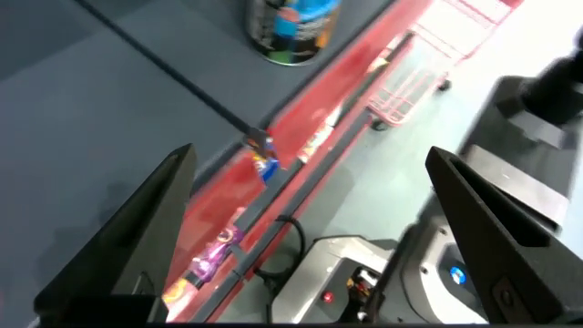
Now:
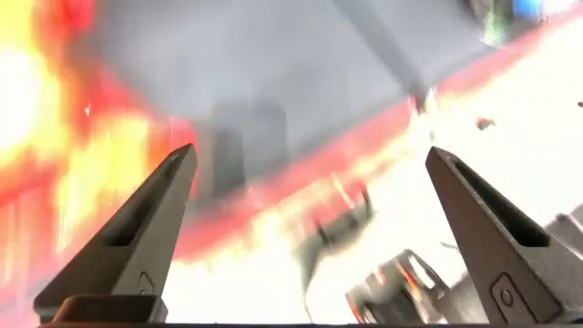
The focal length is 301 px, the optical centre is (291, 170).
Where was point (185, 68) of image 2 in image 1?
out of view
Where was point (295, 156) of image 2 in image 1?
hidden
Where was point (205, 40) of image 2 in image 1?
out of view
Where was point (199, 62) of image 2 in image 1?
out of view
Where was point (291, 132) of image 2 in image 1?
hidden
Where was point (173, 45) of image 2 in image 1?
out of view
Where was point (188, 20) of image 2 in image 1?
out of view
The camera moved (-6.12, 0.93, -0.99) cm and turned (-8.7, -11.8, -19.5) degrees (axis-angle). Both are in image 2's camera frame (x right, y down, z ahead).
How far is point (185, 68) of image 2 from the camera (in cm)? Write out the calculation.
In image 1: out of view, so can't triangulate
Depth ≈ 19.3 cm
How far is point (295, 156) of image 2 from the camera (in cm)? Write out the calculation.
In image 1: hidden, so can't triangulate
Depth ≈ 18.6 cm
